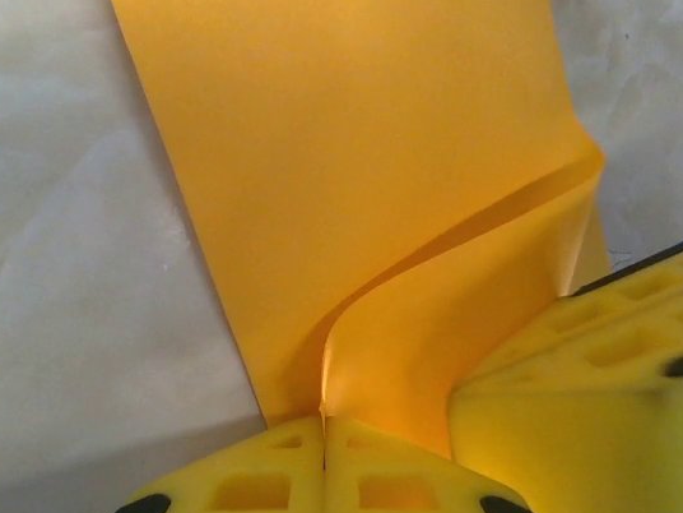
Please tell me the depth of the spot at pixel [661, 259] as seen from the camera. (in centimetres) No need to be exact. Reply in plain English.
The distance from the camera to the spot at pixel [661, 259] is 10 centimetres.
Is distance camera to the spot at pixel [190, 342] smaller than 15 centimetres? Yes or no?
Yes.
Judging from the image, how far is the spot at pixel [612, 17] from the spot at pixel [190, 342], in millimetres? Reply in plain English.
The spot at pixel [612, 17] and the spot at pixel [190, 342] are 132 millimetres apart.
